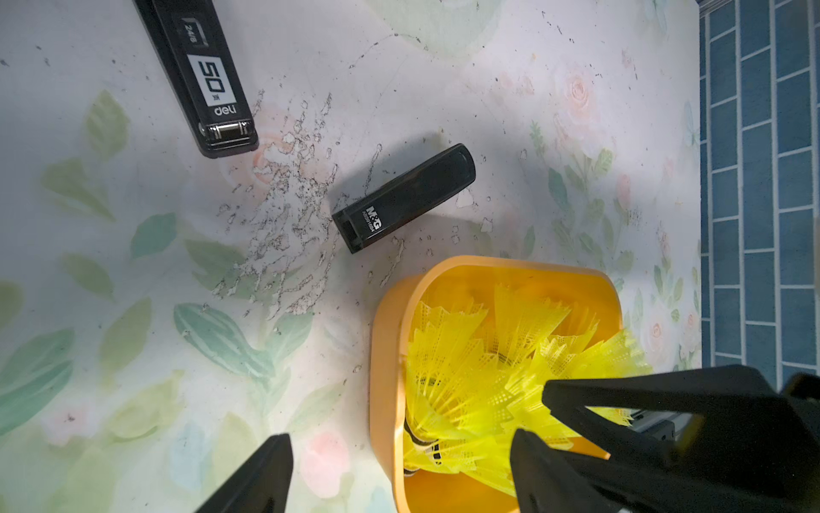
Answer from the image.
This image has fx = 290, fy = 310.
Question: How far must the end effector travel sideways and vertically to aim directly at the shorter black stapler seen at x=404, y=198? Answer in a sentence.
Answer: Move 0.2 cm to the right and 4.4 cm up.

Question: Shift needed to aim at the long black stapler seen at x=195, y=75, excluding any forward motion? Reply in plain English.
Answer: 9.7 cm to the left and 10.5 cm up, then it's aligned.

